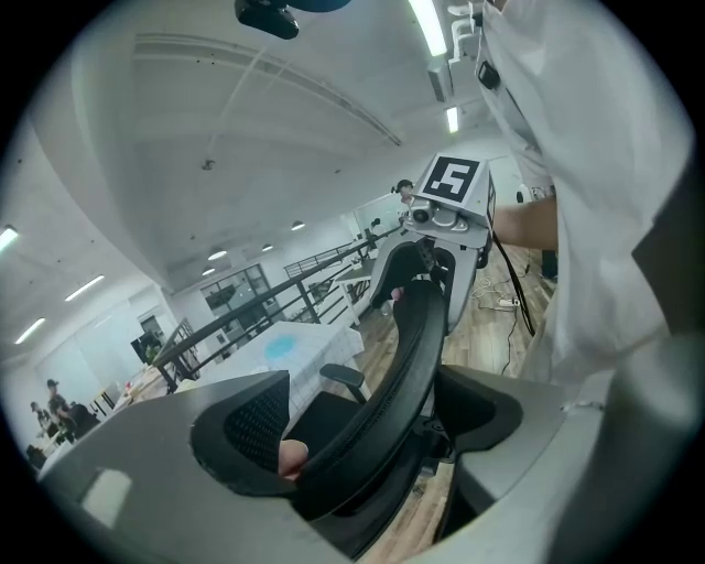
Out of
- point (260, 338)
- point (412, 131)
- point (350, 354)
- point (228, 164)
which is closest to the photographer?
point (350, 354)

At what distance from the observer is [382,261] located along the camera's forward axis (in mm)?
223

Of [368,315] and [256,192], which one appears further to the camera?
[256,192]

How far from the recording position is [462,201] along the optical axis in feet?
0.45

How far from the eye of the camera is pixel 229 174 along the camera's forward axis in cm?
242.4

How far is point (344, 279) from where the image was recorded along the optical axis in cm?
212.3

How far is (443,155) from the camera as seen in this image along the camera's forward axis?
0.493 feet

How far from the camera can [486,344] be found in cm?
118.8

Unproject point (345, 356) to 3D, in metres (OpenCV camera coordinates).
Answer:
(-0.070, 0.414, 0.897)

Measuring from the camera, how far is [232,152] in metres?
1.99

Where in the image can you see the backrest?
[414, 342]

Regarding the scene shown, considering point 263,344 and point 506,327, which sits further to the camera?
point 506,327

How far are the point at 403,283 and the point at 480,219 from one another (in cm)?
12.8

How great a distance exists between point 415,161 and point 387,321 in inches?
178.19

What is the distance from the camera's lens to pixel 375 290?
0.22 meters

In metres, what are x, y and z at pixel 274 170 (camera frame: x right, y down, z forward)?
(-1.830, -2.503, 3.061)

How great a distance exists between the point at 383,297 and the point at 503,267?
10.061 ft

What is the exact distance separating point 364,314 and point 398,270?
2.38 m
